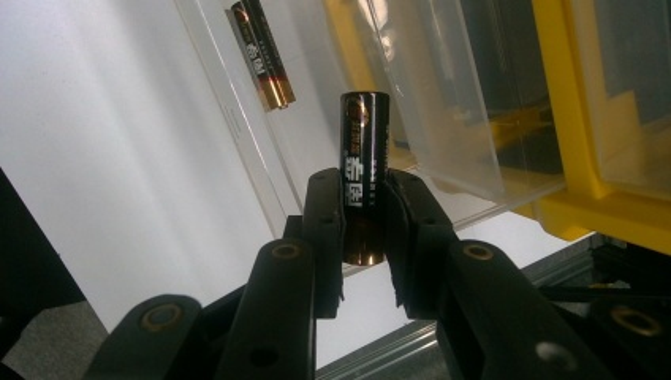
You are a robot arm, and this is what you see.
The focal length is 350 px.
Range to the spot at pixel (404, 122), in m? 0.207m
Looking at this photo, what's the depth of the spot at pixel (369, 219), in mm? 107mm
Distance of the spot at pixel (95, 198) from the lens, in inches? 10.8in
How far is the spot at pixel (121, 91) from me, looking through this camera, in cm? 26.4cm
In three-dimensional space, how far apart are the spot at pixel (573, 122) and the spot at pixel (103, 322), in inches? 14.2in
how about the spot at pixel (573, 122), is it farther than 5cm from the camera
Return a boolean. true
